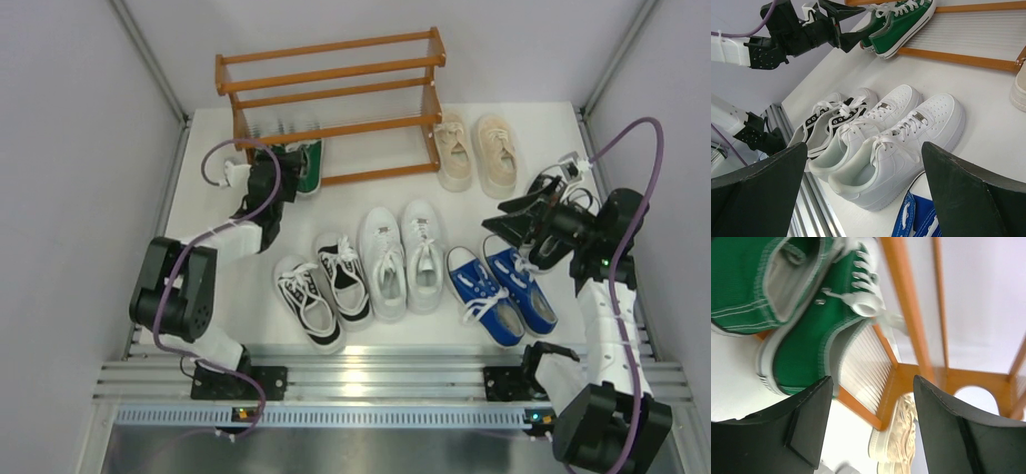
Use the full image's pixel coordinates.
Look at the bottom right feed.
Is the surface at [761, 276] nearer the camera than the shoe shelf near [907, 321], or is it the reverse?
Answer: The surface at [761, 276]
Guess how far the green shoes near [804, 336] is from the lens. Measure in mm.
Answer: 176 millimetres
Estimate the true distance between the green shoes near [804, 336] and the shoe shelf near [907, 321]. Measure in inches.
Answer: 3.7 inches
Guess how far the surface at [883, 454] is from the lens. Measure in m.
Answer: 0.458 metres
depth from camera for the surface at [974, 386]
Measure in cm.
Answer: 44.8 centimetres
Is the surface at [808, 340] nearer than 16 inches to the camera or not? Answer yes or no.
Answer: Yes
